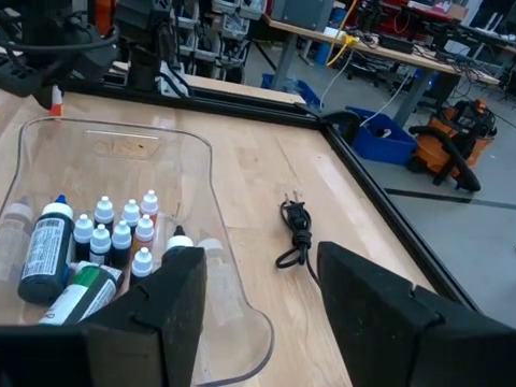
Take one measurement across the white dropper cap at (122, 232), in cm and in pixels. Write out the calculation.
Real size: about 2.6 cm
Edge pixels: (122, 220), (122, 248)
Apparent size = 248 - 220 = 28 px
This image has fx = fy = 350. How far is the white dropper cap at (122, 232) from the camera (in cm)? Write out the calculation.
Distance = focal length * real size / apparent size = 350 * 2.6 / 28 = 32.5 cm
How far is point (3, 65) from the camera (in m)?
0.39
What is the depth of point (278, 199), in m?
0.48
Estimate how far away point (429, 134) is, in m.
2.64
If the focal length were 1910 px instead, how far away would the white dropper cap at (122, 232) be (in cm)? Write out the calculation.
Distance = focal length * real size / apparent size = 1910 * 2.6 / 28 = 177.4 cm
